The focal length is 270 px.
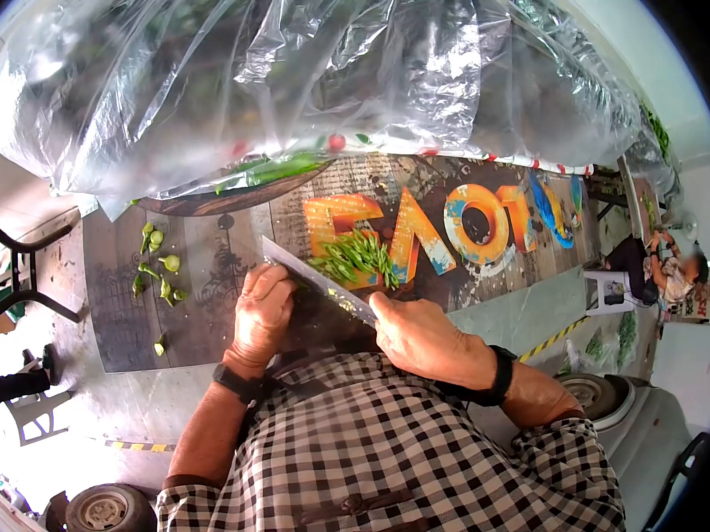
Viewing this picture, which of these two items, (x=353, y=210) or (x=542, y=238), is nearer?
(x=353, y=210)

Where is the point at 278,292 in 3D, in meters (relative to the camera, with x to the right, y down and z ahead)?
(-0.088, 0.030, 0.303)

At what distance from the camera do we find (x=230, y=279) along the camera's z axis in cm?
34.4

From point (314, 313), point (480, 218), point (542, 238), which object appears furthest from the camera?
point (542, 238)

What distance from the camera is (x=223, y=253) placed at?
1.131 ft

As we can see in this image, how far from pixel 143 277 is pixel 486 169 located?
622 mm

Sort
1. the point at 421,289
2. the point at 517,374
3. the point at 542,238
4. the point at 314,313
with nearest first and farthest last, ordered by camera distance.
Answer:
the point at 517,374
the point at 314,313
the point at 421,289
the point at 542,238

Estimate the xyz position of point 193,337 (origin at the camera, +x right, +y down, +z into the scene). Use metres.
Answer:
(-0.225, 0.100, 0.325)

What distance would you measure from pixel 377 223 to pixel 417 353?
0.21 m

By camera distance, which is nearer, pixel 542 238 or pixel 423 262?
pixel 423 262

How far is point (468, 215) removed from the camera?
17.48 inches

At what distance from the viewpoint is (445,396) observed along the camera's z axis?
27.6cm

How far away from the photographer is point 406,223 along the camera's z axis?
0.41 m

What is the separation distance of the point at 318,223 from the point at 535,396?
0.36 metres

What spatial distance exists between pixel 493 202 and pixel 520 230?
3.49 inches

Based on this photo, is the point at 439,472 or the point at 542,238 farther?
the point at 542,238

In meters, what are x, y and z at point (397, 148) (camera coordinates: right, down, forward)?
(0.067, -0.175, 0.380)

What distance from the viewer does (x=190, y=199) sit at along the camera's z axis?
33.6 centimetres

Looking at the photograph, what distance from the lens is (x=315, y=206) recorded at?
1.242 ft

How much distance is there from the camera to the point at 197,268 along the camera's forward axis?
33.4 centimetres

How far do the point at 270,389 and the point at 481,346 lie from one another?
29.0cm

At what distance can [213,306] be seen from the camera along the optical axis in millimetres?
336

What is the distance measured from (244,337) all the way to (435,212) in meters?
0.34
